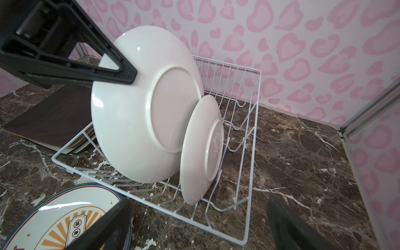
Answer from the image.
the round sunburst plate at pixel (54, 215) lateral position vs fingertips - Left by 11 in
TCP to the round sunburst plate at pixel (54, 215) along tool axis - 4 in
the round sunburst plate at pixel (54, 215) up/down offset (gripper frame) - Down by 7 in
